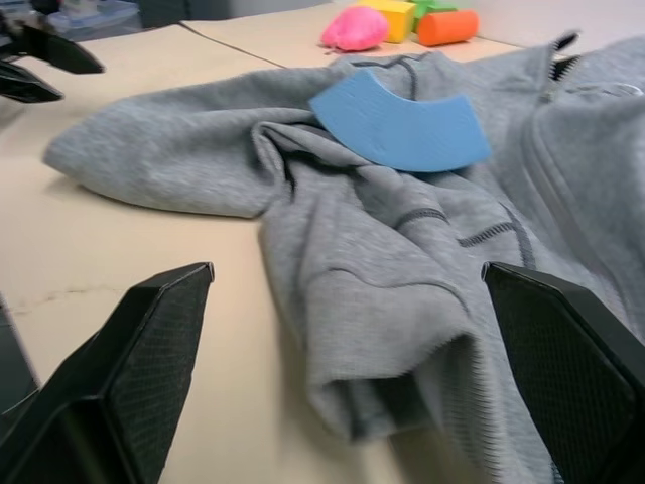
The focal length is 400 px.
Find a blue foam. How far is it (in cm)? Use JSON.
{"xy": [428, 136], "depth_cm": 28.1}
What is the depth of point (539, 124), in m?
0.302
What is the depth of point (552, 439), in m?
0.072
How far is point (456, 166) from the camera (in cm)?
27.8
